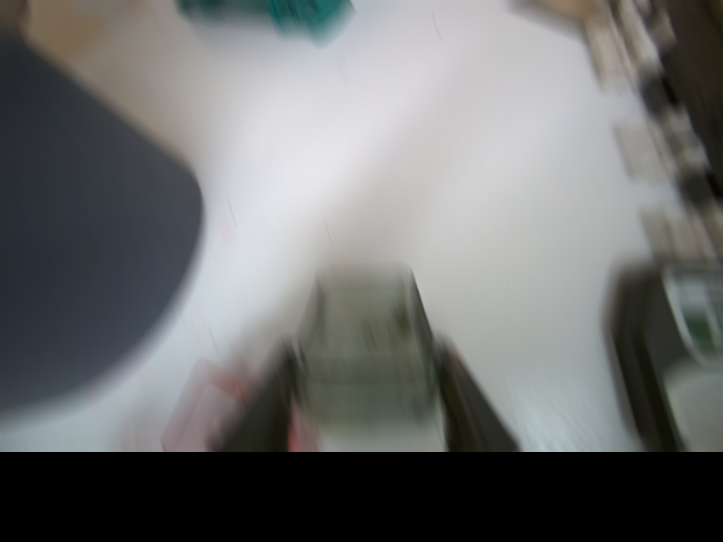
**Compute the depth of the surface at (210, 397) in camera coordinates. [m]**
0.15 meters

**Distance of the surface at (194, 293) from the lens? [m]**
0.18 meters

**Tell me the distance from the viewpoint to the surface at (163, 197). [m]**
0.16 meters

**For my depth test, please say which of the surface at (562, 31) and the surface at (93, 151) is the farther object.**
the surface at (562, 31)

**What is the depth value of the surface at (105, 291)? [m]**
0.13 meters

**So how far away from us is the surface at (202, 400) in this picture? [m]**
0.15 meters

